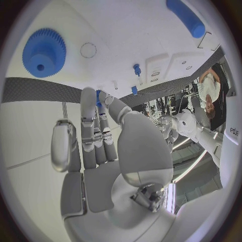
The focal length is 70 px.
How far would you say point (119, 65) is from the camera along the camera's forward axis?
0.400ft

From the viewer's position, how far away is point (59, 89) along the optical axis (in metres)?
0.126

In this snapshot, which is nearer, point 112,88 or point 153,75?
point 153,75

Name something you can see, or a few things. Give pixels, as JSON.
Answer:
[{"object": "blue gear", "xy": [44, 52]}]

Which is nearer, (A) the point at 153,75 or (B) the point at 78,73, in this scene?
(B) the point at 78,73

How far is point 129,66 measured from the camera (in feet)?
0.431

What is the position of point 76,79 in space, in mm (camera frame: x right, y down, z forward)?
(-91, -72, 122)

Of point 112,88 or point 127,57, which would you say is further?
point 112,88

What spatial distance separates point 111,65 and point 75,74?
72mm

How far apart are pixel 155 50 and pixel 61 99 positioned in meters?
0.265

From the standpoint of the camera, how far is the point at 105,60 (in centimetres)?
10.0

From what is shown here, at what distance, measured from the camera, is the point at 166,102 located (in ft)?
2.179

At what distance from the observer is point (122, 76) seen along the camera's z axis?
16.4 cm

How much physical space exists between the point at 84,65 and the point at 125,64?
8.1 centimetres

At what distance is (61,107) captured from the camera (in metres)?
0.772

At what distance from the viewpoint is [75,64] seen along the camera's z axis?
0.085 metres

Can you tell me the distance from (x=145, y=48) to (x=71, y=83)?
0.529 feet

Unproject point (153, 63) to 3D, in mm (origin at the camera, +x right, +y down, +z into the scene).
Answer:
(76, -102, 118)
